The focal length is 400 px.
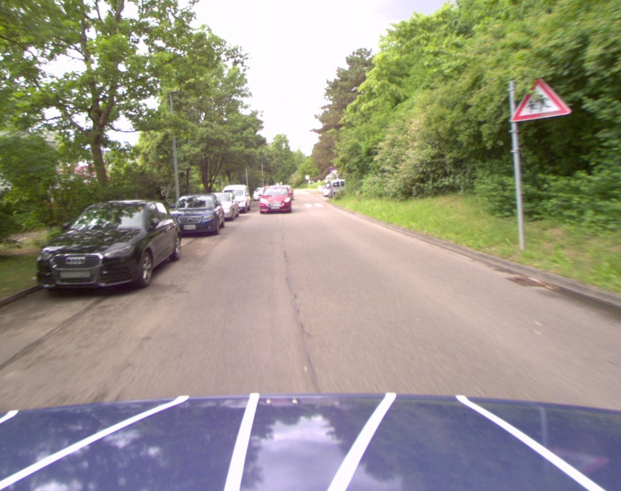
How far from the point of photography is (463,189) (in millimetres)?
14278

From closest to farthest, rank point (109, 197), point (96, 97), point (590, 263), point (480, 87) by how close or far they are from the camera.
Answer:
point (590, 263) → point (480, 87) → point (96, 97) → point (109, 197)

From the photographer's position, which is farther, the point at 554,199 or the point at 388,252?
the point at 388,252

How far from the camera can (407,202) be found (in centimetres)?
1841

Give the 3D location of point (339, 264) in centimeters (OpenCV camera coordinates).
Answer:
(56, 38, 885)

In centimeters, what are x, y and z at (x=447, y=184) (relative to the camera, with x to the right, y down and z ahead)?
(493, -231, 1559)

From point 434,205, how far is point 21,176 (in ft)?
43.7

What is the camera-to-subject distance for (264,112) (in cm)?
3494

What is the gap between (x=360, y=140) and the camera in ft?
78.9

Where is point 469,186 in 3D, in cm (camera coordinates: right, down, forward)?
(520, -203, 1422)

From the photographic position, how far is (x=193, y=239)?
1321cm

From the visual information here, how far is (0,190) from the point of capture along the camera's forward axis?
8030 mm

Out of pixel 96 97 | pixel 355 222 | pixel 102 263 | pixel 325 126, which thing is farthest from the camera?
pixel 325 126

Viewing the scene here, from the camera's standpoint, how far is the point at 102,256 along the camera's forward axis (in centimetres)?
567

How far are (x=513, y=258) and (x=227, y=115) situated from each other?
27.2m

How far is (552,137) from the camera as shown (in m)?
8.35

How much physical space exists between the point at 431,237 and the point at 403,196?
7005 mm

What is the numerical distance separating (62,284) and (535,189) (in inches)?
381

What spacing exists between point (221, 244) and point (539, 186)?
825 cm

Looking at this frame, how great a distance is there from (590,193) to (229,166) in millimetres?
34354

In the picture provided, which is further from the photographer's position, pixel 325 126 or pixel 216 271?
pixel 325 126

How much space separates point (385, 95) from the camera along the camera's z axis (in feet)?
84.9

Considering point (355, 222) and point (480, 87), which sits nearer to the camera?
point (480, 87)
